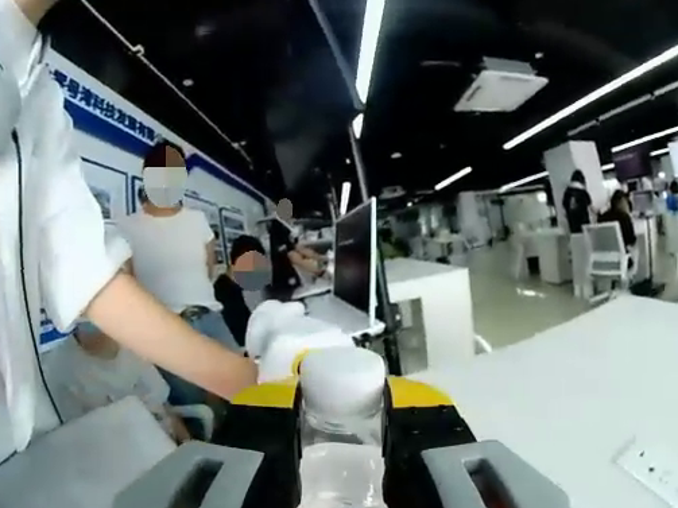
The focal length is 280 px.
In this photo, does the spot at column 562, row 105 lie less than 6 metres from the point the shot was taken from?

yes

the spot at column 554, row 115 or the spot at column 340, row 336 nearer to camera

the spot at column 340, row 336

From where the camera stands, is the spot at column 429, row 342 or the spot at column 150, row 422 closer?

the spot at column 150, row 422

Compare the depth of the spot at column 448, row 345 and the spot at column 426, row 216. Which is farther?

the spot at column 426, row 216

